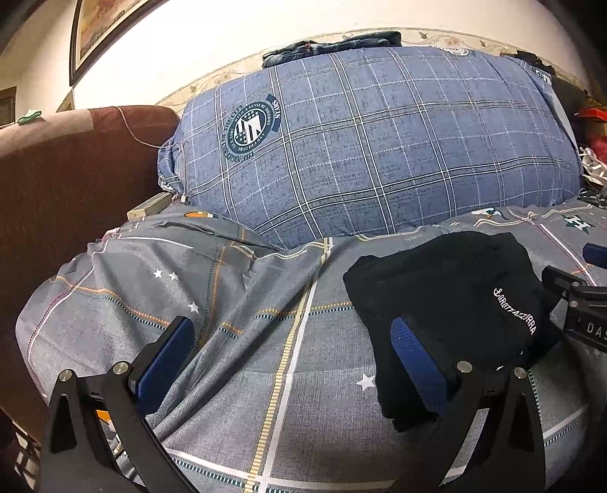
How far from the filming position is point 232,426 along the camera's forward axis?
0.160 metres

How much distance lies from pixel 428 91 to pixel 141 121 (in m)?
0.798

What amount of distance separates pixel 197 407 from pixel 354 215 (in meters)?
0.416

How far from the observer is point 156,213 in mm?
497

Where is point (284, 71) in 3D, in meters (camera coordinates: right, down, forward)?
(-0.018, -0.426, 0.443)

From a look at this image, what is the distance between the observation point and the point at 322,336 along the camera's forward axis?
23.7 centimetres

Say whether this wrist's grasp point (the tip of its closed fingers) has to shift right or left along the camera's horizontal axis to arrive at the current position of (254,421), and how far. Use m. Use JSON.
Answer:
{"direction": "left", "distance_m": 0.033}

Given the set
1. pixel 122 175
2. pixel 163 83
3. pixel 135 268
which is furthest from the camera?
pixel 163 83

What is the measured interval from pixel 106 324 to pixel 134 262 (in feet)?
0.427

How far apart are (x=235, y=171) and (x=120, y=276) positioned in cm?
32.6

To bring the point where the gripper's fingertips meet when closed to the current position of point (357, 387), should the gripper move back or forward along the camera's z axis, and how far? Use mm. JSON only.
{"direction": "forward", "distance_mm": 40}

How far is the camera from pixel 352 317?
0.817 feet

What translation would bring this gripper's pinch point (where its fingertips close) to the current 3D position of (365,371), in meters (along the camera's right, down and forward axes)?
(0.066, 0.074, 0.051)

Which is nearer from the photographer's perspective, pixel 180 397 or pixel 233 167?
pixel 180 397

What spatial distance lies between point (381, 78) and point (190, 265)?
1.776 feet

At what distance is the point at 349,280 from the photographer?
26.3cm

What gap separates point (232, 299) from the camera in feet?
1.160

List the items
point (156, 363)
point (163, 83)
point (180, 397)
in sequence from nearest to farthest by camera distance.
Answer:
point (156, 363) < point (180, 397) < point (163, 83)

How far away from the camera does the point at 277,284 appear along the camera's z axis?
1.107ft

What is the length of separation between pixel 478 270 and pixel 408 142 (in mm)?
340

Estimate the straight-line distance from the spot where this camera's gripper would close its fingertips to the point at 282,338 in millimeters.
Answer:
137

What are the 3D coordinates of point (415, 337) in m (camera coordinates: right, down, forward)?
(0.051, 0.037, 0.083)

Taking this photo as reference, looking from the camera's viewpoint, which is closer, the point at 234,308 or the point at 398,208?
the point at 234,308

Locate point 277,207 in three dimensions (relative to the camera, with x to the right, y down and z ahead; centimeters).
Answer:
(-3.1, -8.6, 47.7)

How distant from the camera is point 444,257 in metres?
0.191

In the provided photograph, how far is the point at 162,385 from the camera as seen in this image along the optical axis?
0.236ft

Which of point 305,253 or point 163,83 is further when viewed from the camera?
point 163,83
